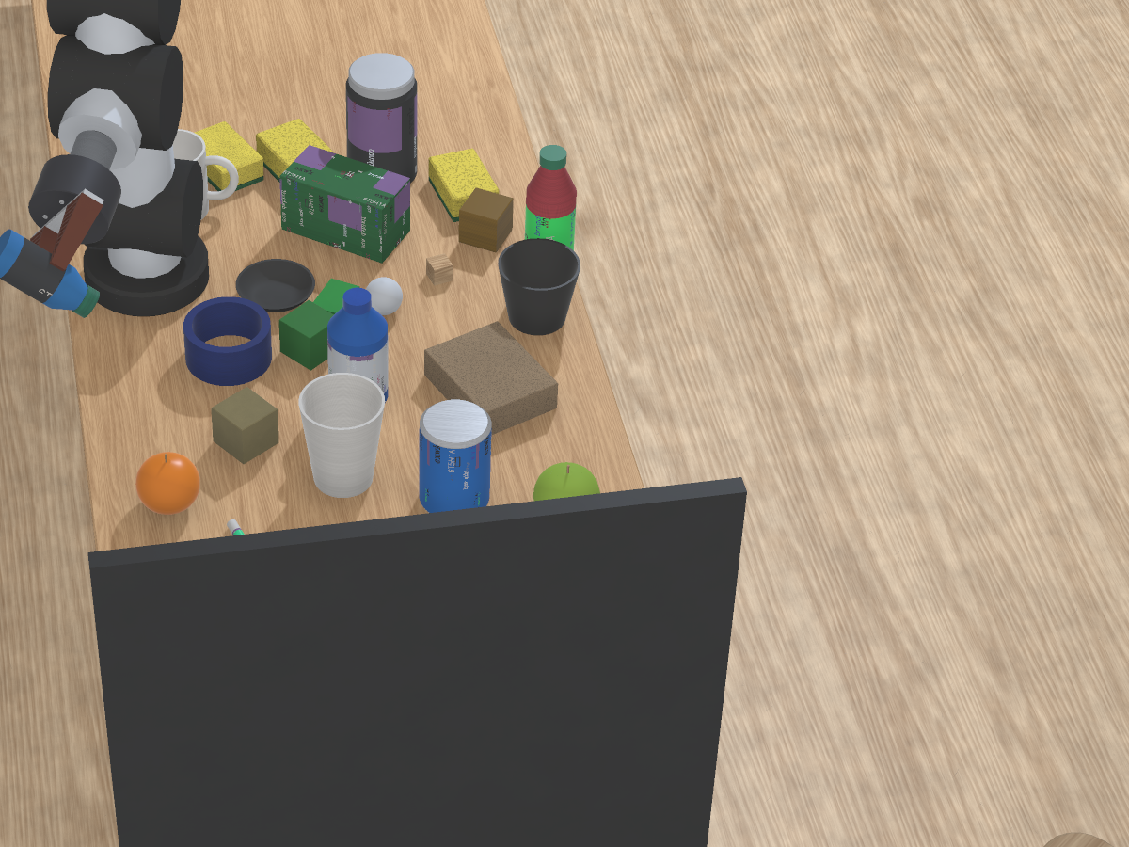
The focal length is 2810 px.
### Let me know the depth of the spot at (517,285). (in metres) Just the number.
3.09

### Next: depth of the cube at (439,269) minus depth of the bottle at (43,276). (in metres) Just the number.
0.47

### Quick one: depth of the sponge at (233,151)? (in metres) Just the number.
3.32

### How far away from the viewer does the box at (345,203) sit? (in metres) Just the number.
3.20

### How far is the spot at (71,399) from where the picture was taken? (in metres) Just the number.
4.03

